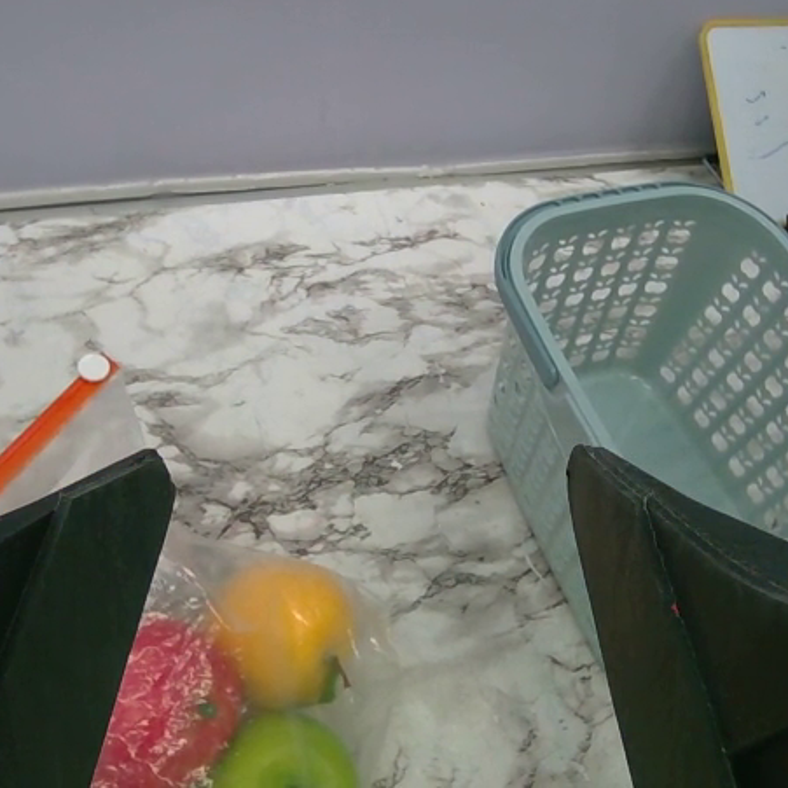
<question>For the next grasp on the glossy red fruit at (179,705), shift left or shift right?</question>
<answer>left</answer>
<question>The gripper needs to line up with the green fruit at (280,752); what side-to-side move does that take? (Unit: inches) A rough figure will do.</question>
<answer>left by 2</answer>
